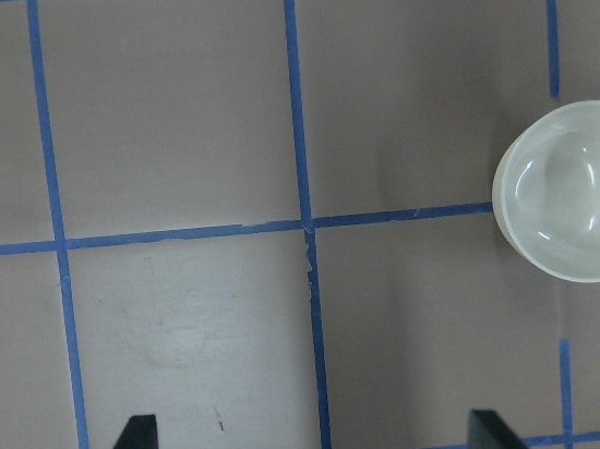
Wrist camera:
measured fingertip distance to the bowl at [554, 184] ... 16.8 inches
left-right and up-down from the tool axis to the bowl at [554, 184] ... 10.1 inches right / 3.0 inches up
